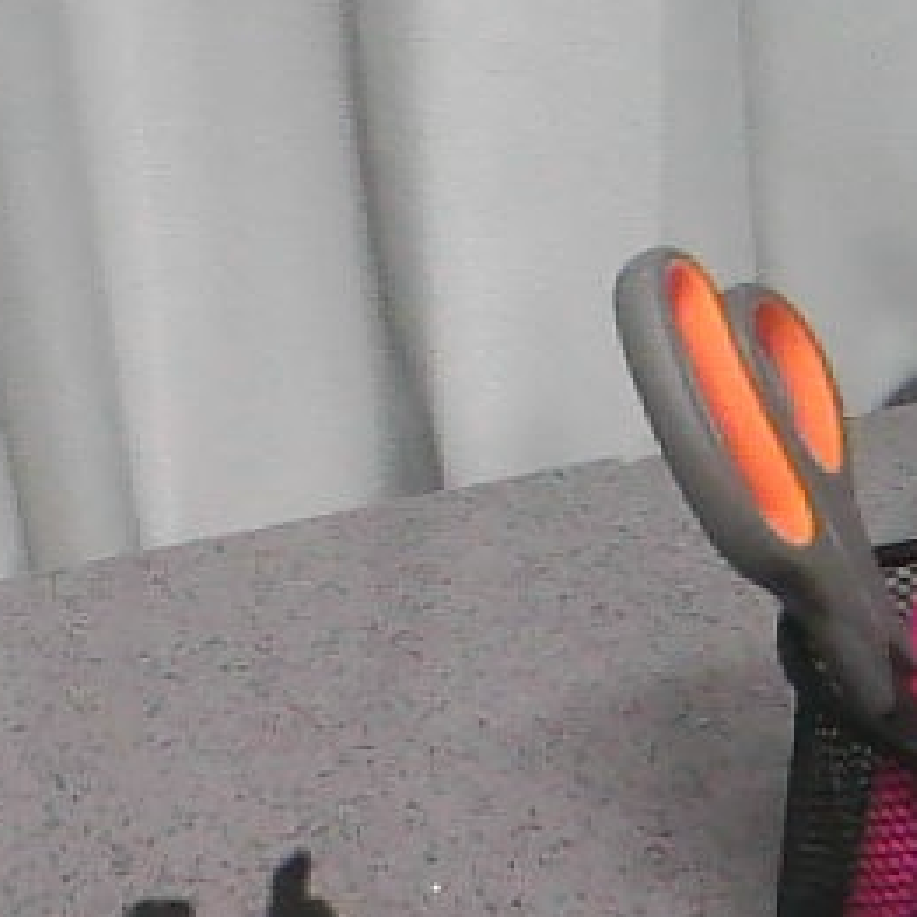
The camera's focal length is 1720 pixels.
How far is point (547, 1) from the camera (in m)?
0.55
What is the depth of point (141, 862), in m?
0.46
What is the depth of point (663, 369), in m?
0.34
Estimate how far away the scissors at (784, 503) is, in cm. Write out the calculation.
Real size ≈ 10.0 cm
Edges: (685, 254), (869, 716)
Size in pixels = √((869 - 685)² + (716 - 254)²) = 497 px
Depth = focal length × real size / size in pixels = 1720 × 10.0 / 497 = 34.6 cm
